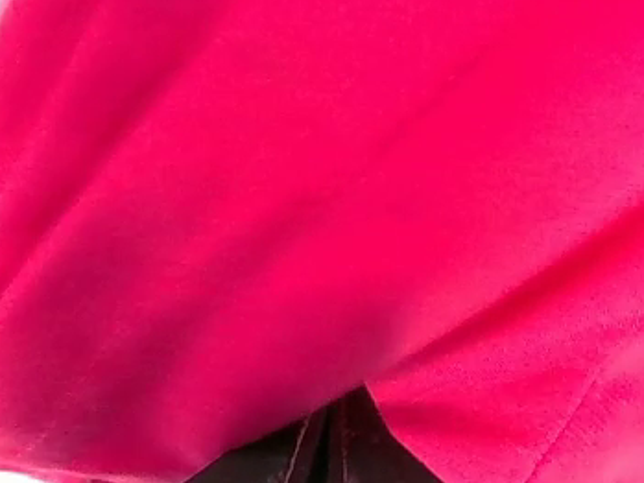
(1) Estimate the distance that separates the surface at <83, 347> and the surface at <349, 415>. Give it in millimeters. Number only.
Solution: 51
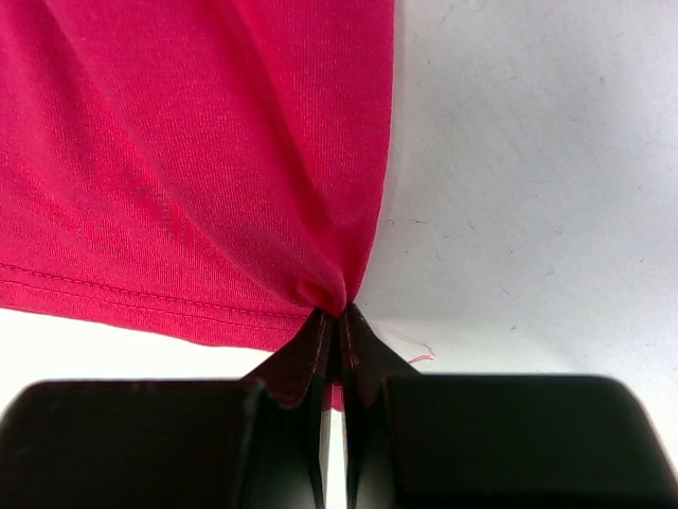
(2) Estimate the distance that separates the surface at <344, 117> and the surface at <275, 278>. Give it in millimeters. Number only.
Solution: 55
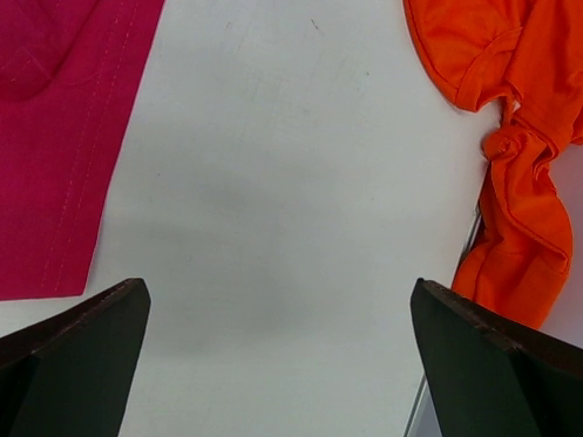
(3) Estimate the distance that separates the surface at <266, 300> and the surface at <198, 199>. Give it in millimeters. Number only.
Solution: 80
